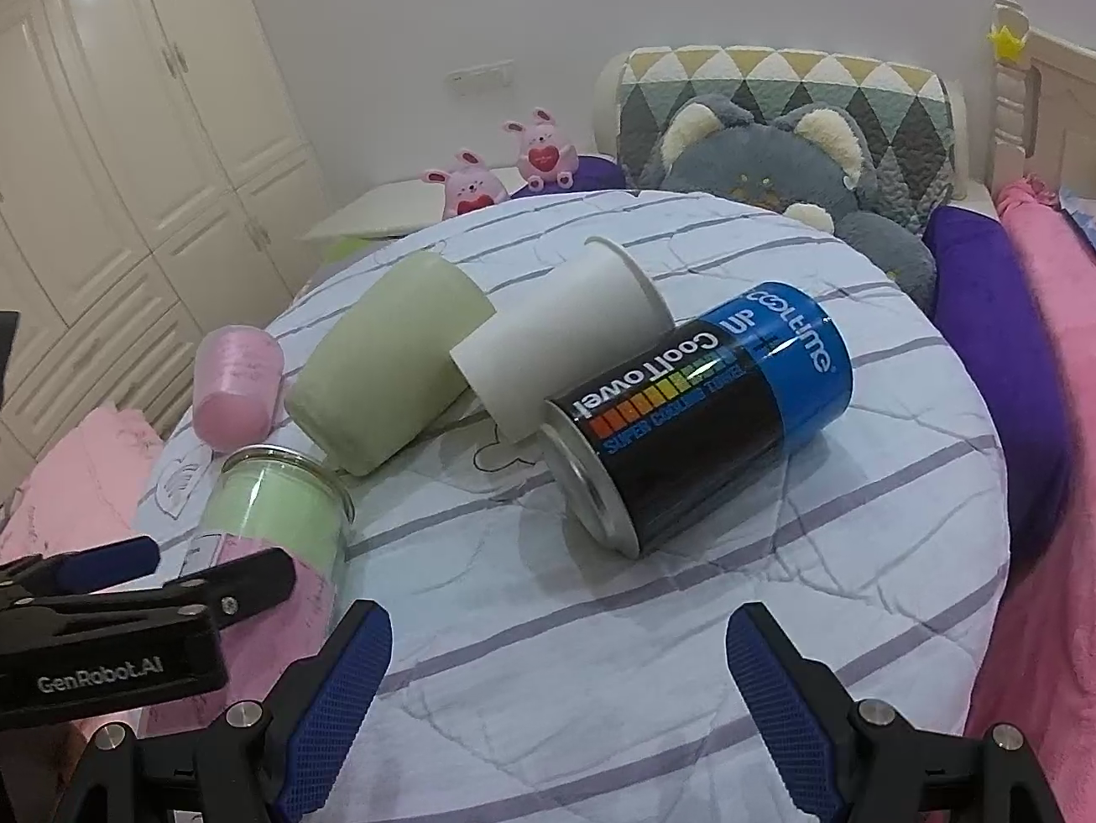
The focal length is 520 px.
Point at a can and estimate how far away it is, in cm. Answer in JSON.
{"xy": [660, 432], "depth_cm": 15.7}
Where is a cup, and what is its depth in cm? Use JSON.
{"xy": [587, 317], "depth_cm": 20.9}
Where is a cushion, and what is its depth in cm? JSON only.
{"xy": [987, 317], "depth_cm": 41.7}
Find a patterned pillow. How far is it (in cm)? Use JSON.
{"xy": [899, 106], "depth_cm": 57.7}
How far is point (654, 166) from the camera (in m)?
0.852
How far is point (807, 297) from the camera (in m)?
0.172
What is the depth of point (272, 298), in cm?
174.5
